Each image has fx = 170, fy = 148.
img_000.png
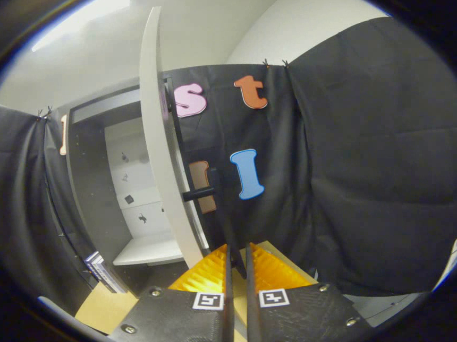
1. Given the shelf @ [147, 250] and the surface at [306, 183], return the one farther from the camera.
surface at [306, 183]
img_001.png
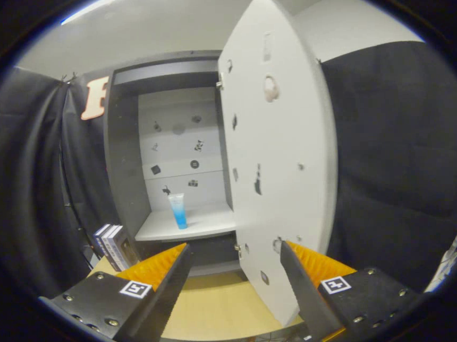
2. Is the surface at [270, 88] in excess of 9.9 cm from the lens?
yes
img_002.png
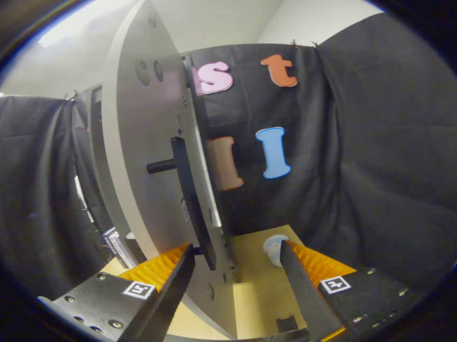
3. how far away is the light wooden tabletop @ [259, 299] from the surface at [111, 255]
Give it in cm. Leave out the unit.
107.2
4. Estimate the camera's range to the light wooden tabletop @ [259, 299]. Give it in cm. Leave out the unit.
43.0
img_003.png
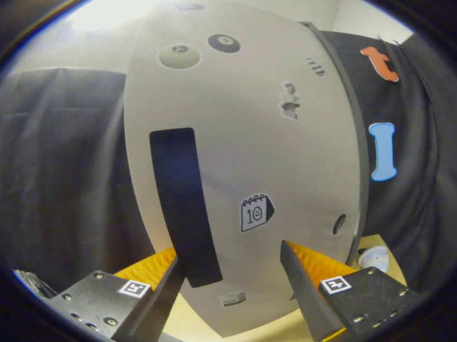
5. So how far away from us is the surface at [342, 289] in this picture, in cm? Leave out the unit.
5.1
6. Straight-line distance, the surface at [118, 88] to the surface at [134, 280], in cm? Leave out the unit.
95.5
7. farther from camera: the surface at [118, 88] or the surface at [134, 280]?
surface at [118, 88]
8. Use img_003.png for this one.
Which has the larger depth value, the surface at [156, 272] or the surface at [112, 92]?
surface at [112, 92]
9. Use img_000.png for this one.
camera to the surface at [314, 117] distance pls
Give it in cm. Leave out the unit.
91.2
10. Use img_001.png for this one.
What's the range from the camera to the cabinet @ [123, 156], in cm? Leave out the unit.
49.7
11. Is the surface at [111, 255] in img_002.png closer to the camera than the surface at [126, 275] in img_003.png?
no
